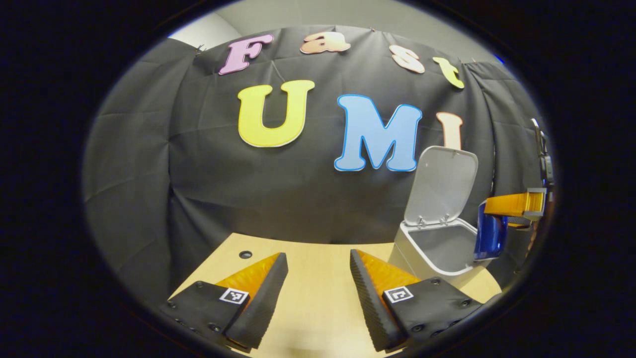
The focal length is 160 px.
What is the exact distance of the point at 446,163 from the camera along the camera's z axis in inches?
11.10

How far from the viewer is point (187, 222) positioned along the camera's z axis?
0.674m

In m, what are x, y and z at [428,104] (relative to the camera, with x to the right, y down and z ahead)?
(0.510, -0.412, 0.506)

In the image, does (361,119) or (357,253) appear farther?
(361,119)

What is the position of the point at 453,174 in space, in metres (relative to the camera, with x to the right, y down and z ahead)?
(0.344, -0.028, 0.290)

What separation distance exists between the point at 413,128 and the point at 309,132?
1.415ft

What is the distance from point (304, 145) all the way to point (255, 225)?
17.81 inches

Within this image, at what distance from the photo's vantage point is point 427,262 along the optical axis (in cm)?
18.7

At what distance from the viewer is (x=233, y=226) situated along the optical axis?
0.671m

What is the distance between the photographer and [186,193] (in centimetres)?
63.5

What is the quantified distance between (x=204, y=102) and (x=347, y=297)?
3.597 feet

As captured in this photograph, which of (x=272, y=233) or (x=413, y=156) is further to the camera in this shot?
(x=272, y=233)

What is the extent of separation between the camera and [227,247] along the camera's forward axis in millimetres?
601

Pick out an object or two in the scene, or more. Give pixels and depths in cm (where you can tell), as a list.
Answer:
- table (318, 278): 47.5 cm
- can (489, 231)
- white desktop bin (431, 251): 35.3 cm

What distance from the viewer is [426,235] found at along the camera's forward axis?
337 mm

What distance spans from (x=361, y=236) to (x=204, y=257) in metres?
0.939

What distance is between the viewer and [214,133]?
0.569m
